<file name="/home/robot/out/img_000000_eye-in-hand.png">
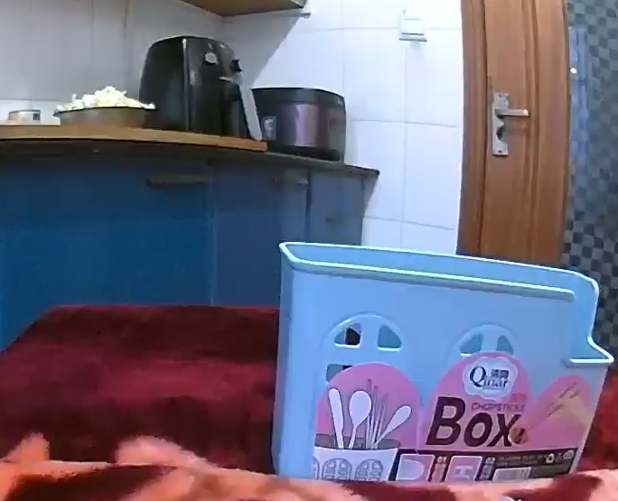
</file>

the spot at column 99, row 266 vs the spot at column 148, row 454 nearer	The spot at column 148, row 454.
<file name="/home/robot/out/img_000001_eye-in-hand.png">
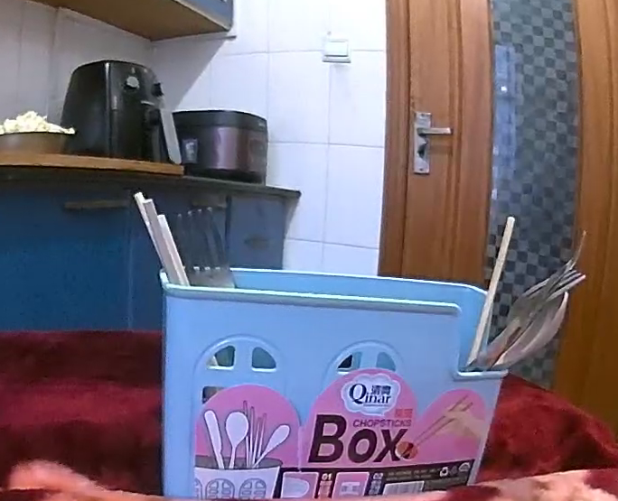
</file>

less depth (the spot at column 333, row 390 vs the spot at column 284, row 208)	The spot at column 333, row 390.
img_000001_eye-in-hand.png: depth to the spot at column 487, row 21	1494 mm.
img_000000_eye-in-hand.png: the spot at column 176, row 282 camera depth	927 mm.
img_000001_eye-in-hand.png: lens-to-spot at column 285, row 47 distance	1681 mm.
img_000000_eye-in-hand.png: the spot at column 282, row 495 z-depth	233 mm.
